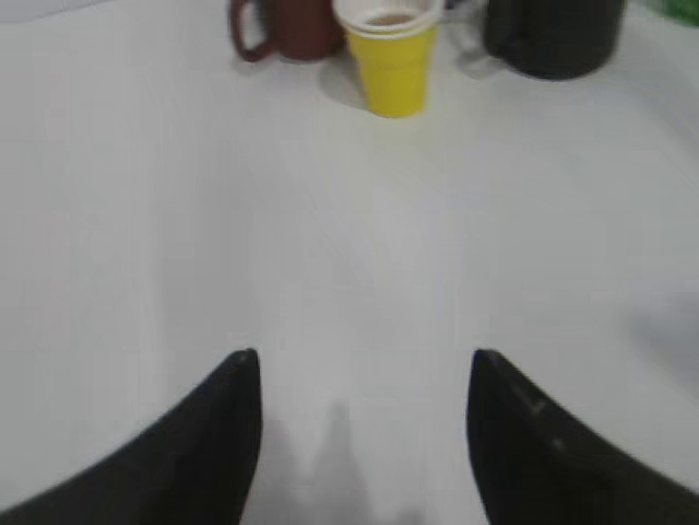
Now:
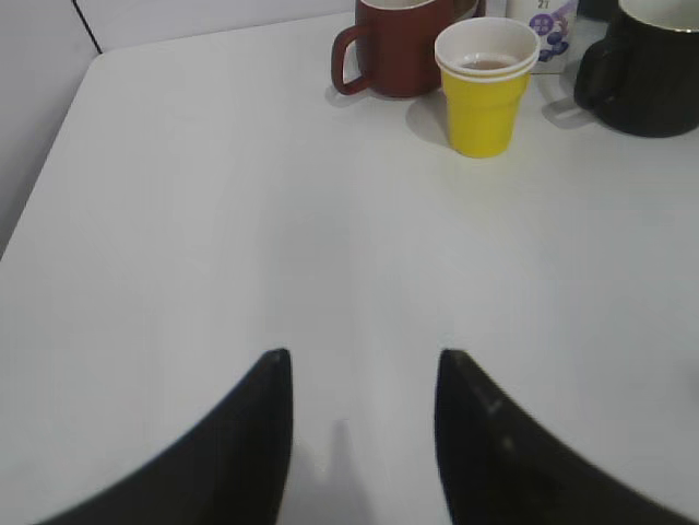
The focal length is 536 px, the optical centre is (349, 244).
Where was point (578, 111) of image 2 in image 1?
[488, 59]
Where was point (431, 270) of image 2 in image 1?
[360, 241]
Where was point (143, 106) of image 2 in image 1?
[27, 94]
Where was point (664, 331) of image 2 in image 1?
[587, 275]
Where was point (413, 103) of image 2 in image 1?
[323, 65]
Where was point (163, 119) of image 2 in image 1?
[52, 107]
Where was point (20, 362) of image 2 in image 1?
out of view
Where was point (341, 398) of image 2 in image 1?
[280, 387]
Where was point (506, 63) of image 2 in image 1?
[411, 16]
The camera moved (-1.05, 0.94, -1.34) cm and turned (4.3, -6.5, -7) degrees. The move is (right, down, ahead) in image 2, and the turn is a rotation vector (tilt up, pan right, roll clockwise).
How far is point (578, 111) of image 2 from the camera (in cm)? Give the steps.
Match in image 1: (488, 59)
Lens distortion: small
Without the rotation = (488, 59) rotated by (-4.3, 6.5, 7) degrees = (571, 119)
Parallax in y = 119 - 111 = 8 px, too small to triangulate
Depth: about 44.4 cm
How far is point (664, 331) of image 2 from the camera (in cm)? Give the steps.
Match in image 1: (587, 275)
Lens distortion: small
Without the rotation = (587, 275) rotated by (-4.3, 6.5, 7) degrees = (658, 353)
Parallax in y = 353 - 331 = 22 px
Pixels from centre = 353 - 244 = 109 px
Depth = (focal length * move down - pixels from centre * move ahead) / parallax = (536 * 0.94 - 109 * (-1.34)) / 22 = (503.84 - (-146.06)) / 22 = 649.9 / 22 = 29.5 cm
